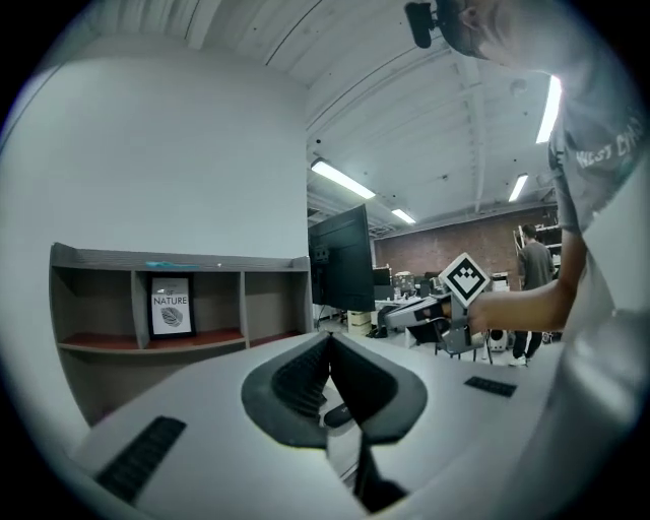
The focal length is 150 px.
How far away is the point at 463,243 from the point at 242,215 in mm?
5427

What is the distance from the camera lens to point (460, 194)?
286.0 centimetres

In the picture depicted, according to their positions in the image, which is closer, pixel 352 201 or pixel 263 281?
pixel 263 281

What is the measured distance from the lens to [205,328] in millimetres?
424

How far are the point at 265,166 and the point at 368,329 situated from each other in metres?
3.284

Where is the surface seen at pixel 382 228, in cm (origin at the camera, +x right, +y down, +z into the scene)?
(170.3, -97.8, 456.5)

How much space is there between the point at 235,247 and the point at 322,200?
2811 millimetres

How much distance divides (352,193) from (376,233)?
2304 millimetres

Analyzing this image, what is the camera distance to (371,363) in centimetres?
6.5

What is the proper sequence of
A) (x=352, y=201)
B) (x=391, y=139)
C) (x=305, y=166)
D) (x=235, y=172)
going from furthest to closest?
1. (x=352, y=201)
2. (x=391, y=139)
3. (x=305, y=166)
4. (x=235, y=172)

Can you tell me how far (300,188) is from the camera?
0.791 meters

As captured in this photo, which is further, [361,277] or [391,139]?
[391,139]

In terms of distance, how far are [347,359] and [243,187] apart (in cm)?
72.3

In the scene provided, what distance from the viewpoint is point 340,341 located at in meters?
0.095

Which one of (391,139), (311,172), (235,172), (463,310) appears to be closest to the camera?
(463,310)

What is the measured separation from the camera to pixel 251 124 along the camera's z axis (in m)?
0.606

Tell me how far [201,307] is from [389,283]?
2.534m

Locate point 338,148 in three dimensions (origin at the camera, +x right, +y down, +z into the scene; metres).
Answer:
(0.153, -1.527, 1.844)

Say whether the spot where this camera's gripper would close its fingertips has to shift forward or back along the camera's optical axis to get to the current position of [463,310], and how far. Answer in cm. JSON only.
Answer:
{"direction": "forward", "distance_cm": 8.4}

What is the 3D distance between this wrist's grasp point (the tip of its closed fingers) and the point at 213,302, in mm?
549

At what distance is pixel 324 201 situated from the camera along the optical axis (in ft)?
10.166

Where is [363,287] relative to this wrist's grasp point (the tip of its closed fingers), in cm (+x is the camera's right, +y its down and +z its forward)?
(22.2, 13.2, 86.2)

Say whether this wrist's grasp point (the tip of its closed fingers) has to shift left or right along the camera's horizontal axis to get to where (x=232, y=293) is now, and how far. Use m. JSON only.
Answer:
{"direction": "left", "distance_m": 0.362}

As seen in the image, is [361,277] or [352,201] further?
[352,201]

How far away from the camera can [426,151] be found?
179.1 cm

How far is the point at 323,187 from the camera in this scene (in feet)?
9.001

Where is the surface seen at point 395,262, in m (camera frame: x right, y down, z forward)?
(2.371, 0.109, 5.090)
